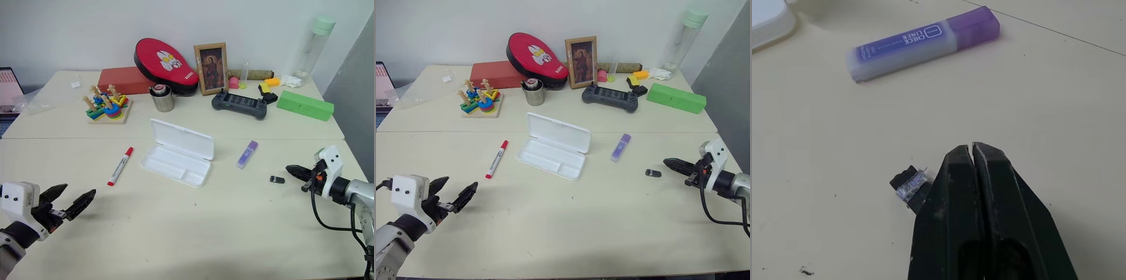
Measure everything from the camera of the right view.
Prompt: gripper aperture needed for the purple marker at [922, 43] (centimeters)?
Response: My estimate is 2.5 centimeters.

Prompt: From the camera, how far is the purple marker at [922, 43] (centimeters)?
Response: About 20.5 centimeters.

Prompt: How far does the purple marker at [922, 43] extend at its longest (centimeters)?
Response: 11.5 centimeters.

